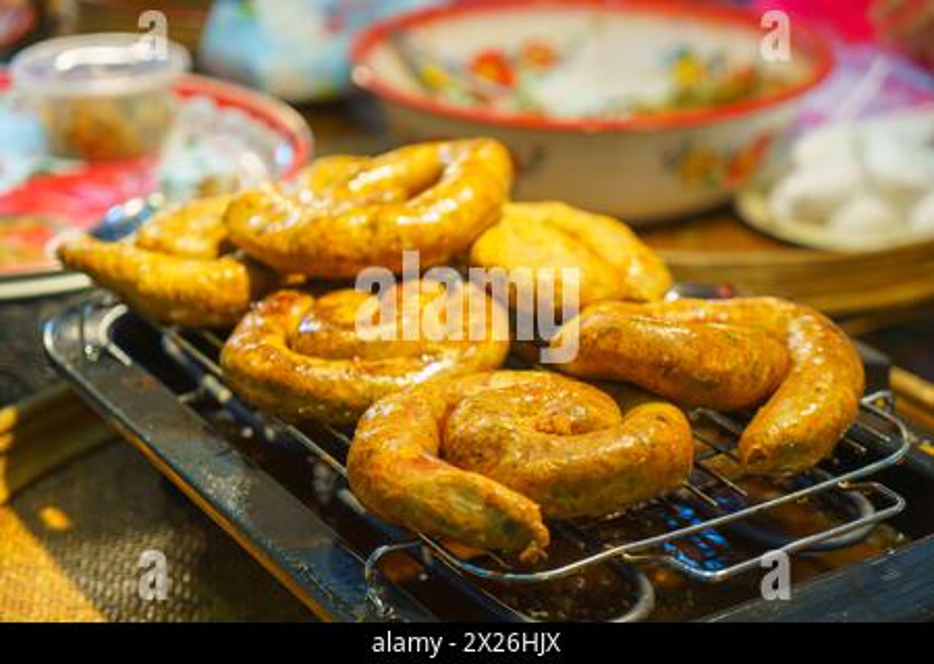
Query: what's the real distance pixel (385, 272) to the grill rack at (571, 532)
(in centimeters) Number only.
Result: 16
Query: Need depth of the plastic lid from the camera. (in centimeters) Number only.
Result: 133
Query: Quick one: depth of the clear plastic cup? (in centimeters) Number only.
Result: 128
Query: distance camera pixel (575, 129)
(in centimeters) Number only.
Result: 115
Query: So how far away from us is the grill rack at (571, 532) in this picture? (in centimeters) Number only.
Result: 77
